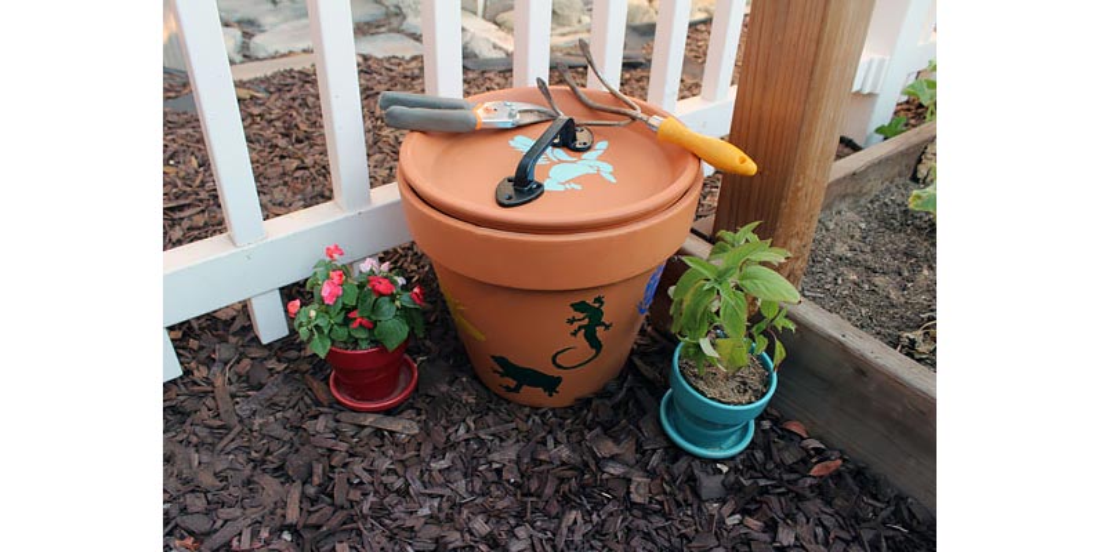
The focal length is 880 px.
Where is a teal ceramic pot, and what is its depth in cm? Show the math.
Pixel: (710, 416)
Opposite edges: (660, 416), (757, 416)
Size in pixels = 757 - 660 = 97 px
Physical size ≈ 11.9 cm
Depth = focal length × physical size / size in pixels = 880 × 11.9 / 97 = 108.0 cm
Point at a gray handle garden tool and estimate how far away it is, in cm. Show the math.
Pixel: (456, 113)
Opposite edges: (380, 108), (555, 116)
Size in pixels = √((555 - 380)² + (116 - 108)²) = 175 px
Physical size ≈ 21.5 cm
Depth = focal length × physical size / size in pixels = 880 × 21.5 / 175 = 108.1 cm
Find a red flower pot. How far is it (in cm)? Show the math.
Pixel: (366, 373)
Opposite edges: (333, 376), (404, 367)
Size in pixels = √((404 - 333)² + (376 - 367)²) = 72 px
Physical size ≈ 9.0 cm
Depth = focal length × physical size / size in pixels = 880 × 9.0 / 72 = 110.0 cm
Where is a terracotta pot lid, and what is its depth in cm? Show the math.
Pixel: (562, 173)
Opposite edges: (402, 170), (698, 170)
Size in pixels = 698 - 402 = 296 px
Physical size ≈ 34.6 cm
Depth = focal length × physical size / size in pixels = 880 × 34.6 / 296 = 102.9 cm
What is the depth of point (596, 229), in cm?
92.7
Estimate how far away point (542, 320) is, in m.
1.02
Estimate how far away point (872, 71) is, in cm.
163.0
